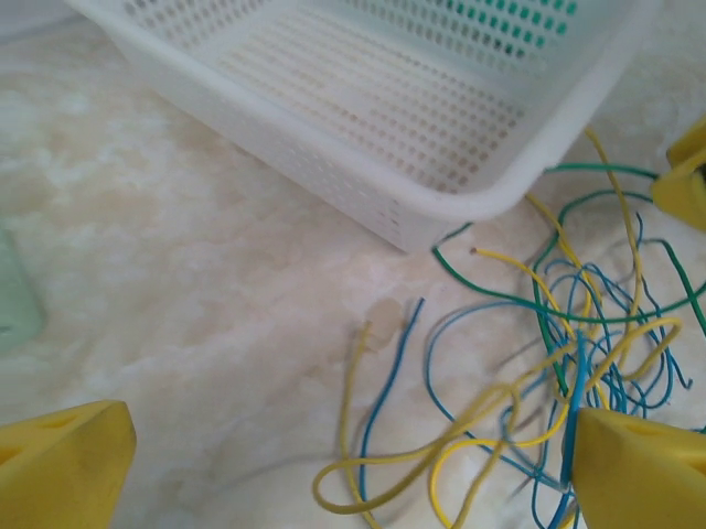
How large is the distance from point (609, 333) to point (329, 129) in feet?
0.819

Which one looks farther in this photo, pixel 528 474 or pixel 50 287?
pixel 50 287

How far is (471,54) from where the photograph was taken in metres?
0.377

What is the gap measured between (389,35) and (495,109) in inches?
5.07

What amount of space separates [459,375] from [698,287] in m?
0.184

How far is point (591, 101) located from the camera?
0.220m

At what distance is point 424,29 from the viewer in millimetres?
389

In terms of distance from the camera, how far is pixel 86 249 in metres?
0.298

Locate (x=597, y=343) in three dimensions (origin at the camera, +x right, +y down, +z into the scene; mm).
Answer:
(157, 47, 268)

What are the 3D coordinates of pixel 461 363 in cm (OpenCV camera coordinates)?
(7.1, 5.8, 26.5)

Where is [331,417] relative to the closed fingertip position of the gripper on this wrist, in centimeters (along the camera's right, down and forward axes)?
(-0.9, 5.1, 15.4)

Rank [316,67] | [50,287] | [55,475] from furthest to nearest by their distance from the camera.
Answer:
1. [316,67]
2. [50,287]
3. [55,475]

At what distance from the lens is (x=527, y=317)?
0.280 metres

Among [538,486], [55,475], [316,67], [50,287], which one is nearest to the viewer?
[55,475]

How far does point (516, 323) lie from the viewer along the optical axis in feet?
0.914

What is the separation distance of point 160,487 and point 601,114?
437mm

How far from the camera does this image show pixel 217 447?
0.780 ft

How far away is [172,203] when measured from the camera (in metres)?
0.319

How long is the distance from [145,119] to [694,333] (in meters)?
0.436

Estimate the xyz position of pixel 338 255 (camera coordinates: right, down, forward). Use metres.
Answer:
(-0.005, -0.009, 0.300)

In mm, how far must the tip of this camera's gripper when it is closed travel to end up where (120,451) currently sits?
49

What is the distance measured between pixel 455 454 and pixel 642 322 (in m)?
0.154

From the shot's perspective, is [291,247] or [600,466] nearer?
[600,466]

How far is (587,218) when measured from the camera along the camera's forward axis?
32.1 centimetres

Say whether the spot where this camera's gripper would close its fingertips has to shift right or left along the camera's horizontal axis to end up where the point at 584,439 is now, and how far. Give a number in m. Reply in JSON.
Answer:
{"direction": "right", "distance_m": 0.048}

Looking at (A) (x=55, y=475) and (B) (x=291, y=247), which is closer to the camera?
(A) (x=55, y=475)

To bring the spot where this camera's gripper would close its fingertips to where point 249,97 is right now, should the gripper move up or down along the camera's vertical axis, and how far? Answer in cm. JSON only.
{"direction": "up", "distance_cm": 12.2}
